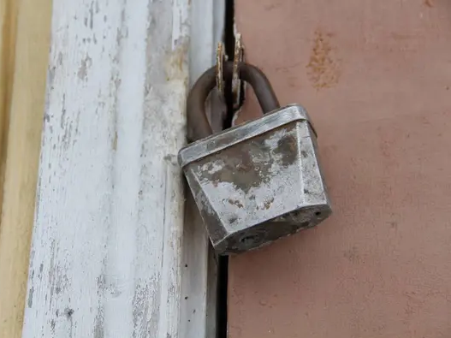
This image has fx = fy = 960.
required jaw opening for the padlock: 70 mm
distance from the rusty metal loop at pixel <210, 83> to the padlock at pixel <253, 169>: 73 mm
the padlock depth: 508 mm
